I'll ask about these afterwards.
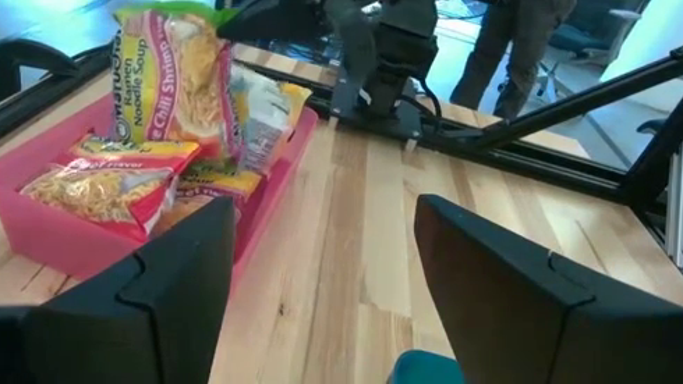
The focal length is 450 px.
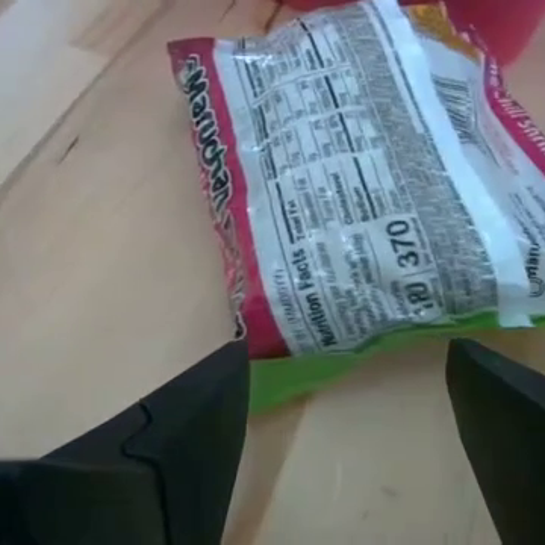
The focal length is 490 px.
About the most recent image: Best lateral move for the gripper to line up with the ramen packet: right.
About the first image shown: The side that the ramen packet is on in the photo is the left.
